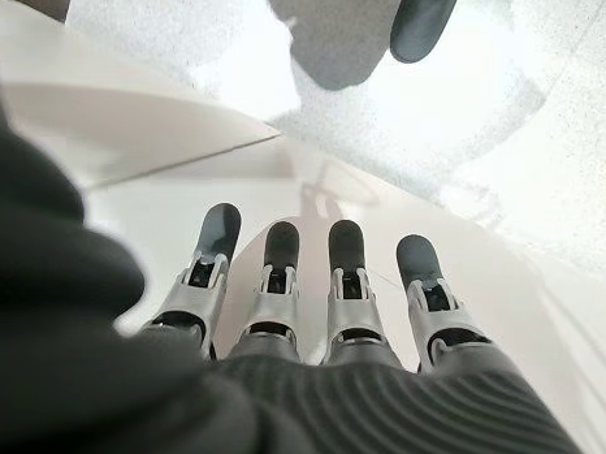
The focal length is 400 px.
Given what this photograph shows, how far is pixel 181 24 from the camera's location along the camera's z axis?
0.590 m

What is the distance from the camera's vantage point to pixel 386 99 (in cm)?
57.5

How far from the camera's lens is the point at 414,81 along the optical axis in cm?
56.6

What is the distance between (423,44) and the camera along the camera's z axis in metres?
0.542

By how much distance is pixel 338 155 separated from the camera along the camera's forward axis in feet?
1.964

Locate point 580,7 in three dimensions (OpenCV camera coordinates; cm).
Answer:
(34.0, -27.1, 52.5)

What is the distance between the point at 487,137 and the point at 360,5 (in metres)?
0.246

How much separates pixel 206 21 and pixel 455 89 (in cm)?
36.2

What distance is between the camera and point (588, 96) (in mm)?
547

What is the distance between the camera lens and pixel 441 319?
0.317ft

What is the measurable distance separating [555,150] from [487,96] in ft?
0.376

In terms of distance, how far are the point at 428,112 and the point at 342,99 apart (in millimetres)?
119

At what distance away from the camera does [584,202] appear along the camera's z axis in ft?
1.880

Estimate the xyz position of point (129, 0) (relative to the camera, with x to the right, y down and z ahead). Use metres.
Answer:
(-0.254, -0.331, 0.593)

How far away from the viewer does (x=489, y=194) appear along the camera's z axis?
58.7 cm

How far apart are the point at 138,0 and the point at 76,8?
3.90 inches

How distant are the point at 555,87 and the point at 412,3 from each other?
0.214 m

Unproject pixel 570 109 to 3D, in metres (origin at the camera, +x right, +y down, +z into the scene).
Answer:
(0.344, -0.152, 0.553)
